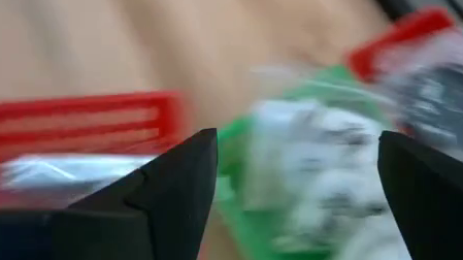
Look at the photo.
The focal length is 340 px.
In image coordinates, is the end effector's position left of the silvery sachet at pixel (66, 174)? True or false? False.
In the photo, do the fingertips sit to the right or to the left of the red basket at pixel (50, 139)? Right.
